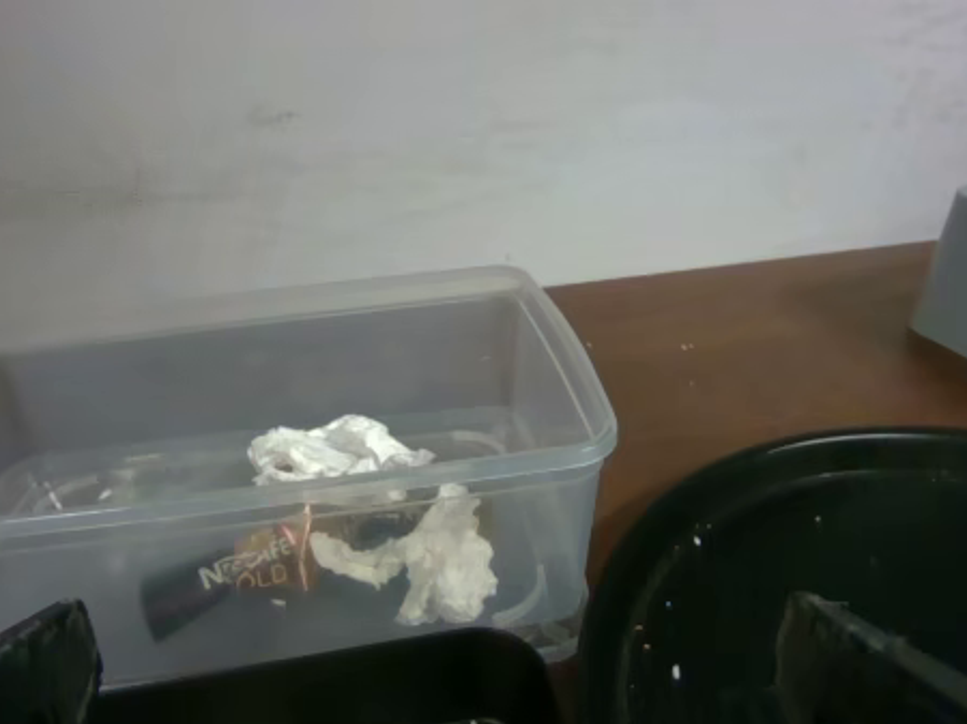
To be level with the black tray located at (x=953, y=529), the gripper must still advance 19.9 cm.
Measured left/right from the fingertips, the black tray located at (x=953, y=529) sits 24.7 cm right.
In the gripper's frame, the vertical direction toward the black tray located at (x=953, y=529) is down.
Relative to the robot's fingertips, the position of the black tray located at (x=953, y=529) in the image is higher.
